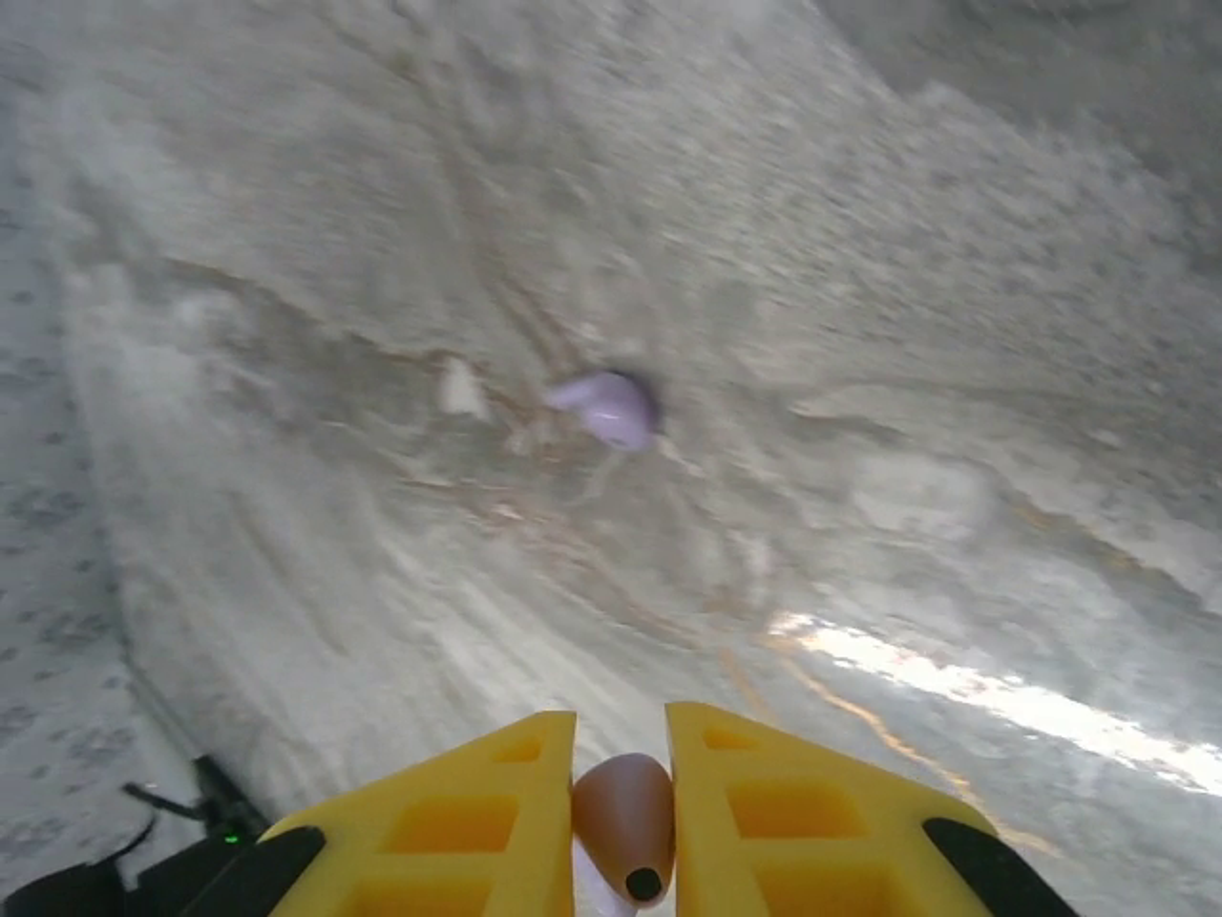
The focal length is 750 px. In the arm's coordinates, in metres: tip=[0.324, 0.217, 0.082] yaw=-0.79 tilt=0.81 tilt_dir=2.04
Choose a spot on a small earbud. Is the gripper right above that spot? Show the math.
Small earbud: pixel (625, 822)
Spot straight below the gripper: (621, 741)
Error right in the image: about 0.008 m
Error up in the image: about -0.003 m
Image right, in the arm's axes = (cos(yaw), sin(yaw)) = (cos(-0.79), sin(-0.79)) = (0.704, -0.710)
Image up, in the arm's axes = (-sin(yaw), cos(yaw)) = (0.710, 0.704)
Move = error right * image right + error up * image up = 0.008 * (0.704, -0.710) + (-0.003) * (0.710, 0.704) = (0.004, -0.008) m
Goal = tip + move = (0.324, 0.217) + (0.004, -0.008) = (0.328, 0.209) m
Length of the move = sqrt(0.004^2 + (-0.008)^2) = 0.009 m
Lined up (within 0.02 m)? 0.009 < 0.02, so yes
